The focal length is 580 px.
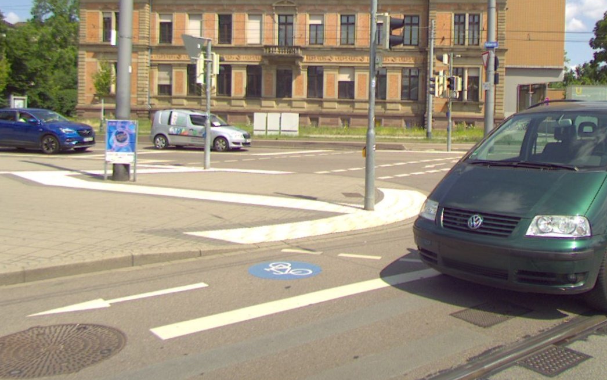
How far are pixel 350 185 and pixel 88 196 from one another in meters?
5.51

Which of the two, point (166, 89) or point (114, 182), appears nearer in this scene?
point (114, 182)

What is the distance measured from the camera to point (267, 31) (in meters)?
46.9

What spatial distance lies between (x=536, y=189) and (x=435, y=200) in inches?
38.5

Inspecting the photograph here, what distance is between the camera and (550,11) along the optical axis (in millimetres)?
68011

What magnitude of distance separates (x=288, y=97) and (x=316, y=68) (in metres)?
3.27

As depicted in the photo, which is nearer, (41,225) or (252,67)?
(41,225)

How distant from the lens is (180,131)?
2310 centimetres

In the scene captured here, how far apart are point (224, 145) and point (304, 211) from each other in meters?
13.9

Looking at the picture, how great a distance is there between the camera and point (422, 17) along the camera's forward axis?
44.6m

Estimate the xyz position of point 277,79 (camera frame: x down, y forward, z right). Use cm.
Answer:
(-892, 4773, -214)

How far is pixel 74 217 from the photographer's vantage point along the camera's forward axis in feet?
26.3

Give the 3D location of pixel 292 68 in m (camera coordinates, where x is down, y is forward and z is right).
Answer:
(-9.63, 46.94, -0.92)

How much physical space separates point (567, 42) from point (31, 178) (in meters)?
69.4

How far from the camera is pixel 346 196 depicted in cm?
1103

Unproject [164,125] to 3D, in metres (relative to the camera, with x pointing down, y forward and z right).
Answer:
(-2.51, 23.34, -5.54)

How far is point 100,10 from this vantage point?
48.5 metres

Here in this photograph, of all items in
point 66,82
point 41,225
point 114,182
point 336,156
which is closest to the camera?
point 41,225

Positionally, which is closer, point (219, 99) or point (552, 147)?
point (552, 147)

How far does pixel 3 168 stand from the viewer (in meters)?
14.0

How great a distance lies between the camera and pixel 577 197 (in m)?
4.42

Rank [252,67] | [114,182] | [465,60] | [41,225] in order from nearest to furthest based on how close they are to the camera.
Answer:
1. [41,225]
2. [114,182]
3. [465,60]
4. [252,67]

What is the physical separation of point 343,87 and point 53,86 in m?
31.7
